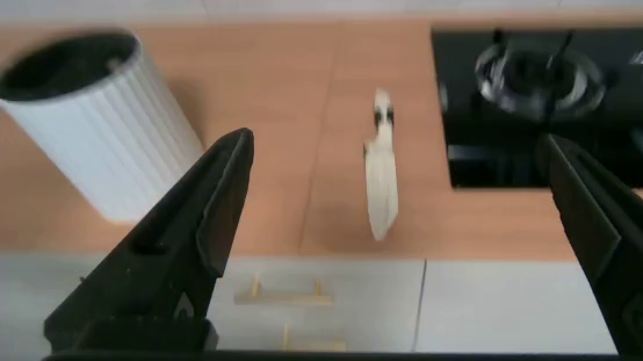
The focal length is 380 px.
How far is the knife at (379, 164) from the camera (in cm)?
53.7
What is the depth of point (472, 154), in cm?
56.4
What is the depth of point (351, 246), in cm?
47.3
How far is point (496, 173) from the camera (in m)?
0.540
